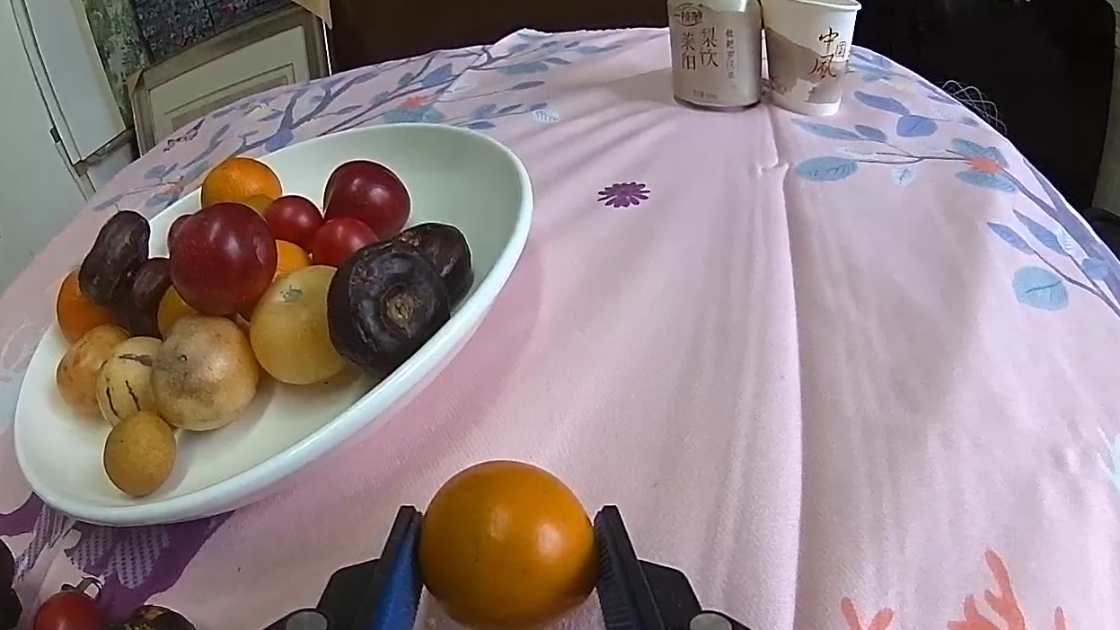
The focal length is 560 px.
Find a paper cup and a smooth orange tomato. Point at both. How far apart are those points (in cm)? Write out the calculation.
Paper cup: pixel (809, 49), depth ≈ 26.7 cm
Smooth orange tomato: pixel (508, 545), depth ≈ 10.0 cm
Gap across the image ≈ 30.7 cm
Depth gap = 26.7 − 10.0 = 16.7 cm
Straight-line distance = √(gap across the image² + depth gap²) = √(30.7² + 16.7²) = 34.9 cm
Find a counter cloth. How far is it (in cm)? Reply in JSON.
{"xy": [778, 355], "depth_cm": 16.8}
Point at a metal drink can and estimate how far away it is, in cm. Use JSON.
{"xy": [717, 45], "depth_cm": 29.0}
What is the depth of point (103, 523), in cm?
12.7
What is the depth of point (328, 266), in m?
0.200
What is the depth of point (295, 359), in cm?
16.9
